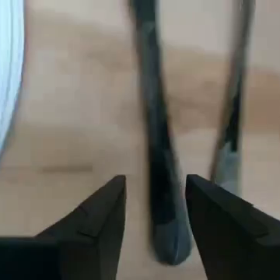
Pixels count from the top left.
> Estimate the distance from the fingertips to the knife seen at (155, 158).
about 2.0 cm
